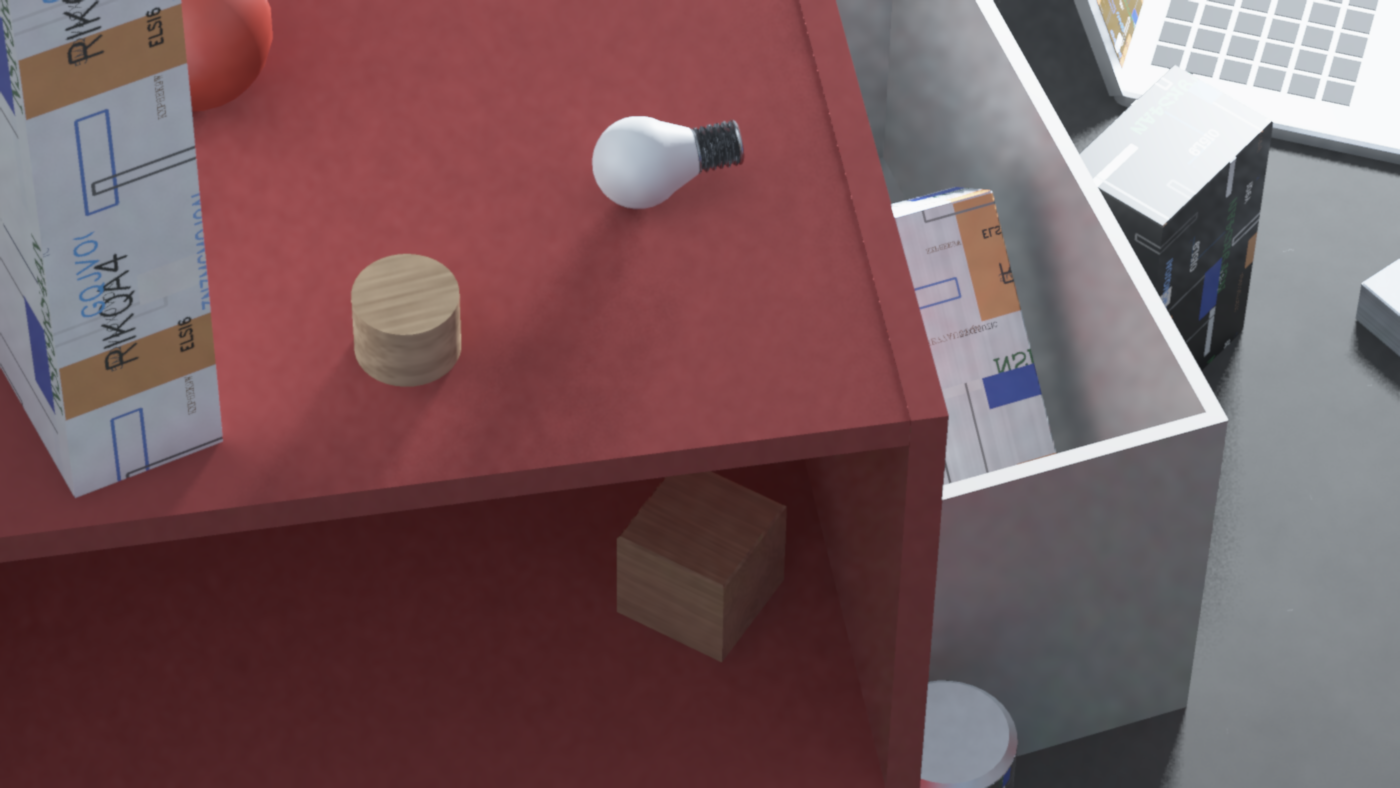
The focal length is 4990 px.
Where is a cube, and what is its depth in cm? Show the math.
Pixel: (701, 560)
Opposite edges: (664, 634), (737, 483)
Size in the image = sqrt((737 - 664)^2 + (634 - 483)^2) = 168 px
Physical size ≈ 6.5 cm
Depth = focal length * physical size / size in the image = 4990 * 6.5 / 168 = 193.1 cm
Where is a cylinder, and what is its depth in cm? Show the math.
Pixel: (406, 320)
Opposite edges: (403, 254), (409, 386)
Size in the image = sqrt((409 - 403)^2 + (386 - 254)^2) = 132 px
Physical size ≈ 4.6 cm
Depth = focal length * physical size / size in the image = 4990 * 4.6 / 132 = 173.9 cm
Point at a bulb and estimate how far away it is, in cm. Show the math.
Pixel: (660, 158)
Opposite edges: (593, 163), (742, 163)
Size in the image = 742 - 593 = 149 px
Physical size ≈ 5.5 cm
Depth = focal length * physical size / size in the image = 4990 * 5.5 / 149 = 184.2 cm
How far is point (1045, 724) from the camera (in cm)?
243.0
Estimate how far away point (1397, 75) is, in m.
2.729
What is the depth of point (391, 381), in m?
1.725
